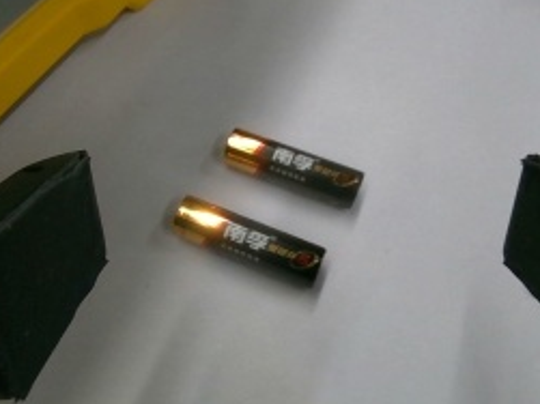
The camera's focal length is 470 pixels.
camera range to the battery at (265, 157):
16.3 centimeters
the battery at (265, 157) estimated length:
4.8 centimeters
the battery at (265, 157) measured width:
1.2 centimeters
